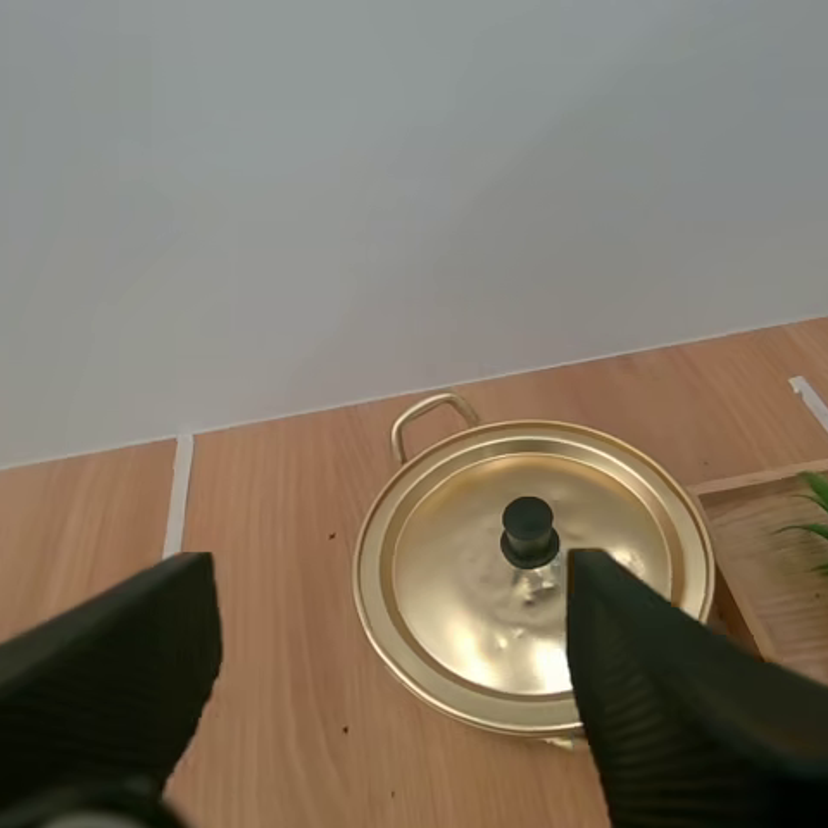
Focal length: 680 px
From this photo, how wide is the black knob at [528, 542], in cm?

roughly 2.3 cm

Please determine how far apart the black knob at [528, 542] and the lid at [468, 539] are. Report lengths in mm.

roughly 40 mm

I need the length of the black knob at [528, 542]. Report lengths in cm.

roughly 3.4 cm

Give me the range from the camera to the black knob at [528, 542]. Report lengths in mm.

roughly 301 mm

